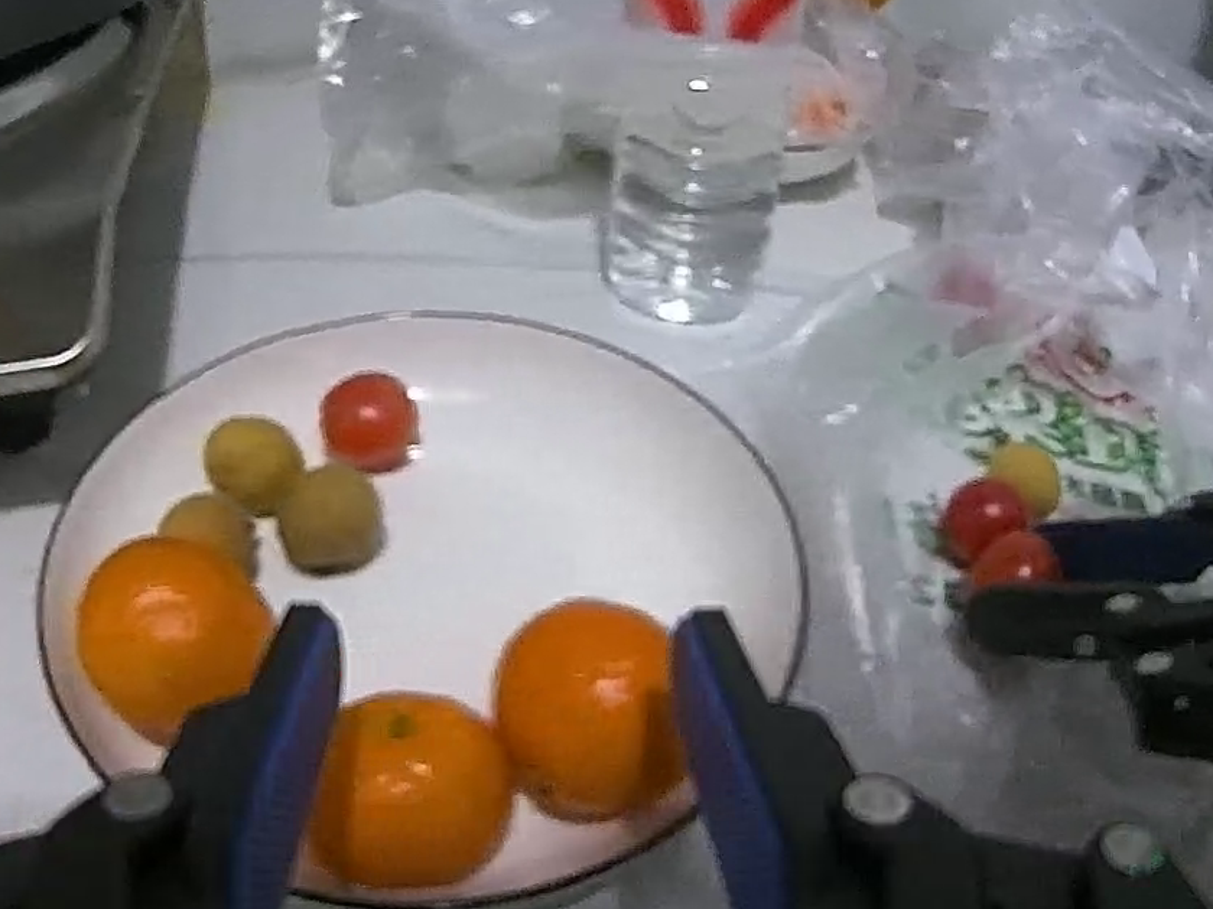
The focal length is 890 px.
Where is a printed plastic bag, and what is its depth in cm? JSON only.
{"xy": [484, 55], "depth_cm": 33.0}
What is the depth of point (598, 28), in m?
0.309
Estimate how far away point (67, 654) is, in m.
0.166
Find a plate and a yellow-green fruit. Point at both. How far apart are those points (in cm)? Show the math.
Plate: pixel (563, 472), depth ≈ 24.6 cm
Yellow-green fruit: pixel (331, 524), depth ≈ 20.5 cm
Offset across the image ≈ 5.8 cm
Depth offset = 24.6 − 20.5 = 4.1 cm
Distance = √(offset across the image² + depth offset²) = √(5.8² + 4.1²) = 7.1 cm
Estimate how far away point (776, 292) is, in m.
0.348
